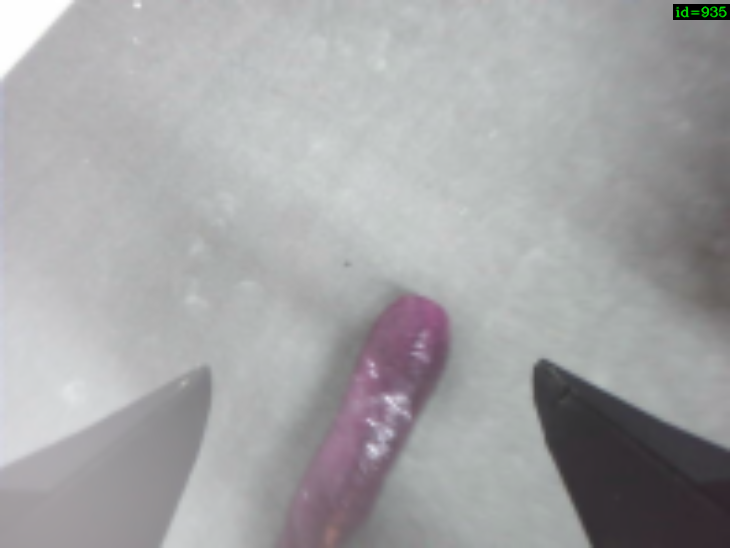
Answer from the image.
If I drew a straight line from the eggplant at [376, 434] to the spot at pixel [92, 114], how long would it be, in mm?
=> 287 mm
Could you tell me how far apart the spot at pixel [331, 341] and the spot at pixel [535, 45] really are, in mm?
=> 215 mm
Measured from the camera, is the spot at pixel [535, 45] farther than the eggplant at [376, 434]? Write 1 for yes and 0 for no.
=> 1
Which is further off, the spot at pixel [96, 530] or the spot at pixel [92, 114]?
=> the spot at pixel [92, 114]
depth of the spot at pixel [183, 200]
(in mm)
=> 322 mm
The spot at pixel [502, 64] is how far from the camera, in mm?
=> 314 mm
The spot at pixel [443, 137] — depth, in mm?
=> 307 mm
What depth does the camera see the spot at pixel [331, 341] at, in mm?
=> 284 mm
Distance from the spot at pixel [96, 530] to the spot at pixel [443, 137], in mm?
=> 268 mm
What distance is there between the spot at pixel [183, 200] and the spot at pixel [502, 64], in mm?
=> 212 mm
